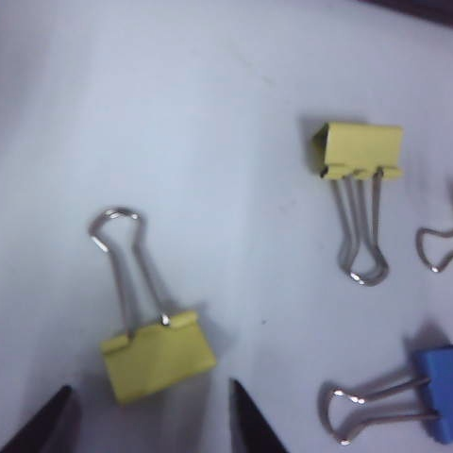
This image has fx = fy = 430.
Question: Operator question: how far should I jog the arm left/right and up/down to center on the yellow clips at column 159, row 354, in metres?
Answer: 0.001 meters right; 0.003 meters up

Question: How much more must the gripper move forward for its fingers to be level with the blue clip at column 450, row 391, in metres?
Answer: 0.015 meters

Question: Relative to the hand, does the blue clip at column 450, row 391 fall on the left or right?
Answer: Right

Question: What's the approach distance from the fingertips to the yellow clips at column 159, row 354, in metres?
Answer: 0.010 meters

